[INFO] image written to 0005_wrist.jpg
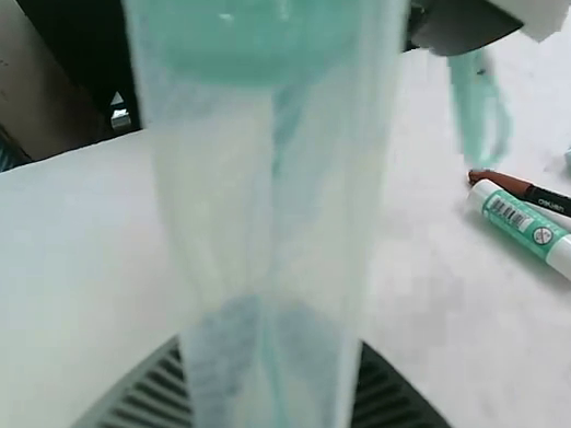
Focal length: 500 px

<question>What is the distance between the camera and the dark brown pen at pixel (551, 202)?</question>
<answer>approximately 27.0 cm</answer>
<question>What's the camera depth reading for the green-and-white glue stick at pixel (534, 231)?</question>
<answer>approximately 25.4 cm</answer>
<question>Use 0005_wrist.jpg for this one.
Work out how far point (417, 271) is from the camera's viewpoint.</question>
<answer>approximately 25.8 cm</answer>
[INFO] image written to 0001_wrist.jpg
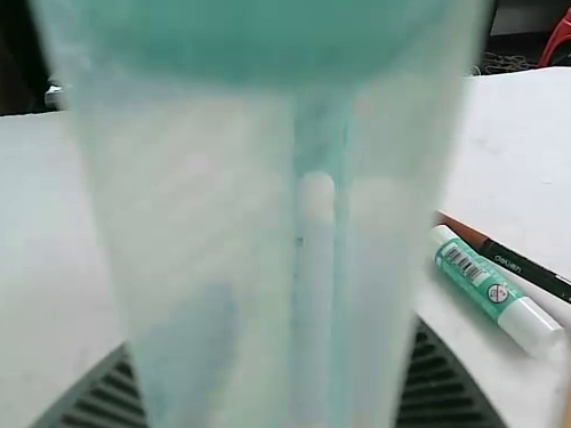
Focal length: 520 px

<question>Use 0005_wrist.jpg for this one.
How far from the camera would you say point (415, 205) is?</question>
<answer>approximately 28.5 cm</answer>
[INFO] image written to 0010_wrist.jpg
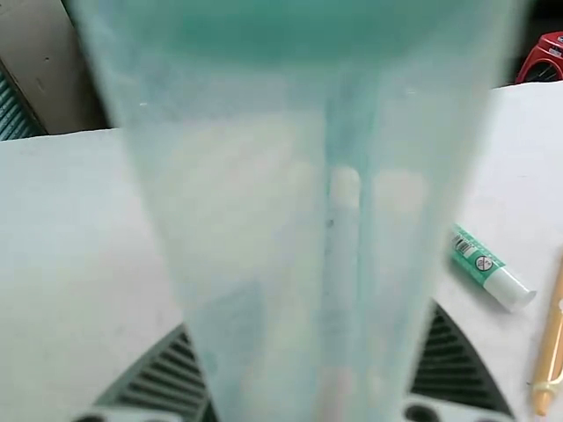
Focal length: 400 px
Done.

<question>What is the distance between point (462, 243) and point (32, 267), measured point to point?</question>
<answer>approximately 26.4 cm</answer>
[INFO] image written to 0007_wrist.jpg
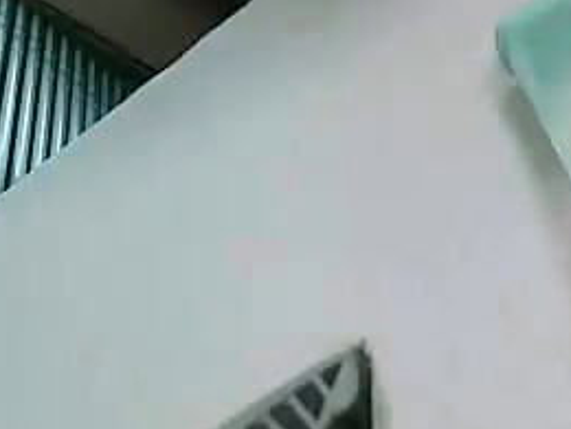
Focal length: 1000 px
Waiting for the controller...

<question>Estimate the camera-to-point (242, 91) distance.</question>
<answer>approximately 40.9 cm</answer>
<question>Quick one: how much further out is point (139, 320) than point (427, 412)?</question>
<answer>approximately 9.4 cm</answer>
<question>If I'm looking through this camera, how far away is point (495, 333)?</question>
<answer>approximately 28.2 cm</answer>
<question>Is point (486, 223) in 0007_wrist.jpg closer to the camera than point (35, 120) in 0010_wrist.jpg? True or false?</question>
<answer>true</answer>
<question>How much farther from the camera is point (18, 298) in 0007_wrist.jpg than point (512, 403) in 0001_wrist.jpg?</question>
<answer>20.1 cm</answer>
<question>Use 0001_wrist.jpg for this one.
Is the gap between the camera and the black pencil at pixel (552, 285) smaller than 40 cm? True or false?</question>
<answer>true</answer>
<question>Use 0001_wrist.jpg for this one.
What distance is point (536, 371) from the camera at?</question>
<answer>approximately 23.4 cm</answer>
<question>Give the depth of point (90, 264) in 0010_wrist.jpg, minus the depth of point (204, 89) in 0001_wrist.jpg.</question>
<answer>7.3 cm</answer>
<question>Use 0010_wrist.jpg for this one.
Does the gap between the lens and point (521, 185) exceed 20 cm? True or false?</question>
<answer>true</answer>
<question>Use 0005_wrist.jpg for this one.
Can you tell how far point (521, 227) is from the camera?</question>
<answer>approximately 25.8 cm</answer>
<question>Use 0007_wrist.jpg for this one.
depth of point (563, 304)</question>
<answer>approximately 27.2 cm</answer>
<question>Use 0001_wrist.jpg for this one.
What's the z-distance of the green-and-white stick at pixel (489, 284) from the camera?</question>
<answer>approximately 25.1 cm</answer>
